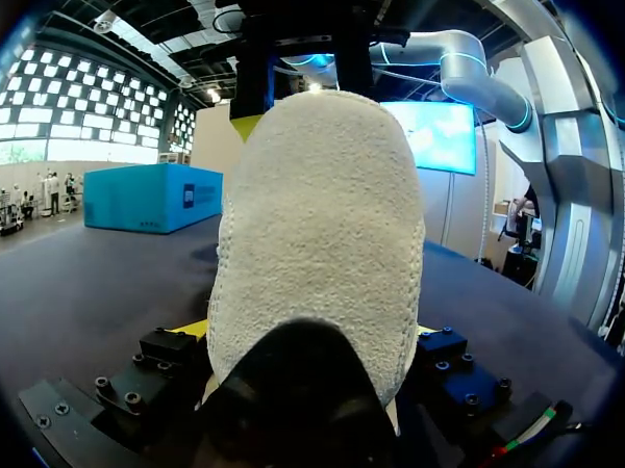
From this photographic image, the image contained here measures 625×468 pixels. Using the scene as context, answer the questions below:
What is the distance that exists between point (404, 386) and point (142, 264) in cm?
29.4

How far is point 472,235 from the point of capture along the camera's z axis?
2.213 metres

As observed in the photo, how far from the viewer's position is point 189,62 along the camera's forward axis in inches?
138.74

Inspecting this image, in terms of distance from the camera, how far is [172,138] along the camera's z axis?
16.098 feet

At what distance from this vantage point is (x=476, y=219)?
217.9cm

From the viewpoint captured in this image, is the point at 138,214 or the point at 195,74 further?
the point at 195,74

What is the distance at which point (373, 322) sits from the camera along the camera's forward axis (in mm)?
49

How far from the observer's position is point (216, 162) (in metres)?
2.362

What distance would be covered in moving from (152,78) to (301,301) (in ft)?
22.170

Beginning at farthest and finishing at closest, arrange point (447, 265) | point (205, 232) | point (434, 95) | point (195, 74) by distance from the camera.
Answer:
point (195, 74), point (434, 95), point (205, 232), point (447, 265)

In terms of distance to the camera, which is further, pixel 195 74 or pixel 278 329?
pixel 195 74

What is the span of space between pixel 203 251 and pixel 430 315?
31.0 centimetres

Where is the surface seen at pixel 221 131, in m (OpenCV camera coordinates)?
(-1.084, -1.237, 2.280)

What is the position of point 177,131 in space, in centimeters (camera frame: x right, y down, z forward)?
(-387.4, -299.3, 500.3)

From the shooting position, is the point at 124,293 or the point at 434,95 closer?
the point at 124,293

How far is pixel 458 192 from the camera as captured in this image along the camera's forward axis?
214.0cm

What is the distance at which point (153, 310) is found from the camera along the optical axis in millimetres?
137

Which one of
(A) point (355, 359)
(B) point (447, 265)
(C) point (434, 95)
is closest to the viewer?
(A) point (355, 359)

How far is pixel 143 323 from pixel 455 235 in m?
2.802

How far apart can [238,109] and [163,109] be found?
23.212 ft

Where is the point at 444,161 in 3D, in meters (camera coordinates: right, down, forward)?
(1.121, -0.613, 1.557)

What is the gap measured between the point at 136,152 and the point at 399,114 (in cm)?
596.1

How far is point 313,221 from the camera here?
2.09 inches
